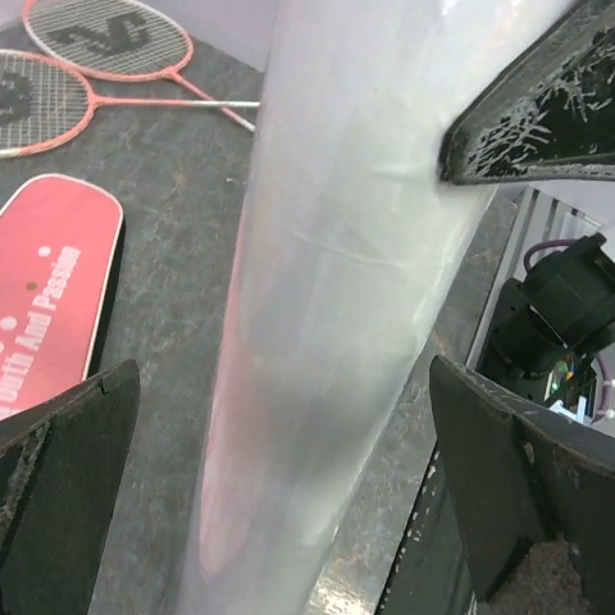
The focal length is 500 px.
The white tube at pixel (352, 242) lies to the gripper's right.
